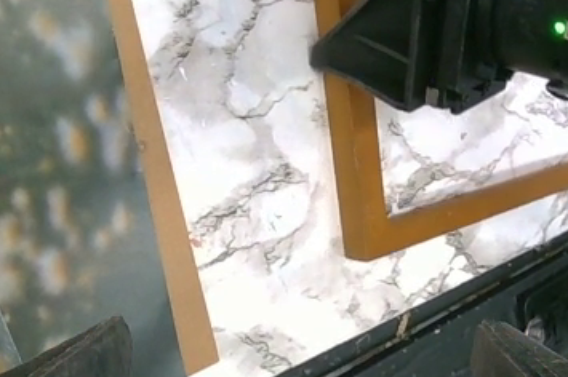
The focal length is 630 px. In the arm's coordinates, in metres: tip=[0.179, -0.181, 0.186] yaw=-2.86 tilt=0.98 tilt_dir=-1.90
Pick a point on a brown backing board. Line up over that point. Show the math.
Brown backing board: at (375, 234)
Spot straight below the gripper: (70, 266)
Gap right in the image ≈ 0.176 m
Gap up in the image ≈ 0.005 m
Image right, in the arm's axes = (cos(yaw), sin(yaw)) = (cos(-2.86), sin(-2.86)) = (-0.961, -0.278)
Image up, in the arm's axes = (-sin(yaw), cos(yaw)) = (0.278, -0.961)
Move = gap right × image right + gap up × image up = 0.176 × (-0.961, -0.278) + 0.005 × (0.278, -0.961) = (-0.168, -0.054) m
Target = tip + move = (0.179, -0.181) + (-0.168, -0.054) = (0.011, -0.235) m
Distance to move = √((-0.168)² + (-0.054)²) = 0.176 m
Lined up before the move (within 0.02 m)? 0.176 ≥ 0.02, so no
